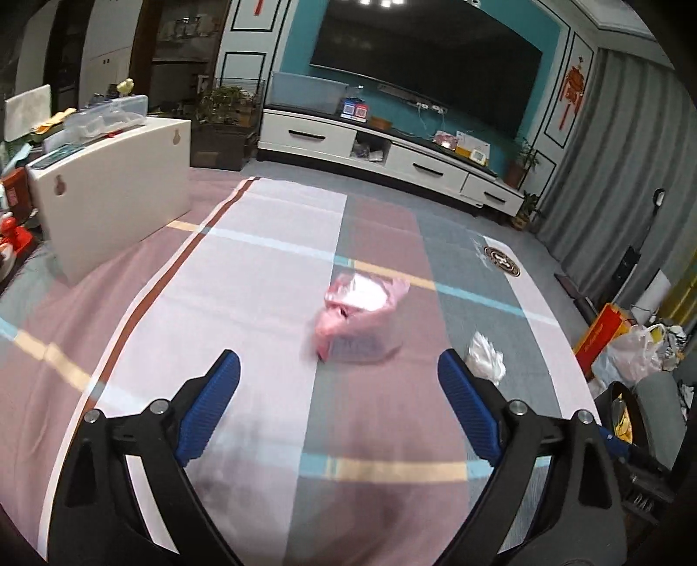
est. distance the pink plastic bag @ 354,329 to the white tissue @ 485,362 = 0.113 m
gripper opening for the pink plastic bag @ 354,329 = 0.054 m
